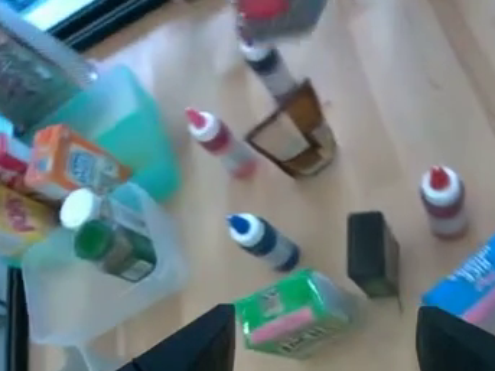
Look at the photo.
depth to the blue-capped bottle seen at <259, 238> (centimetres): 42.4
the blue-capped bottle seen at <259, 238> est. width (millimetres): 32
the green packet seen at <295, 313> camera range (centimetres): 34.6
